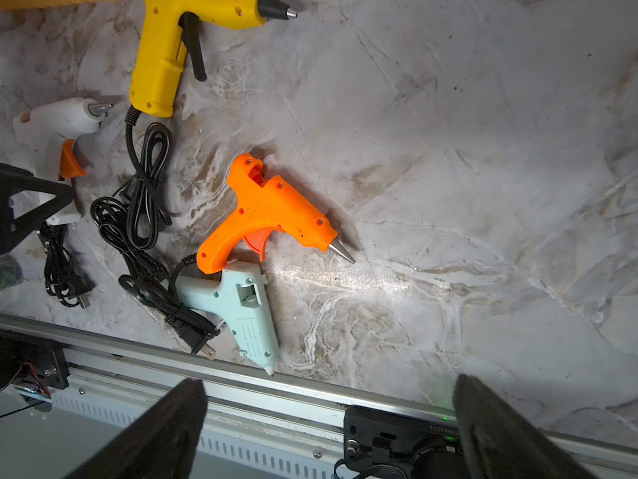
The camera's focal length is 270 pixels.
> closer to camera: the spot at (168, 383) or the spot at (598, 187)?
spot at (598, 187)
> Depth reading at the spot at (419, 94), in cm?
18.9
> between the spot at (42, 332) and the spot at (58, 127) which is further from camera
spot at (42, 332)
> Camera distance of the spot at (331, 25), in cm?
19.5
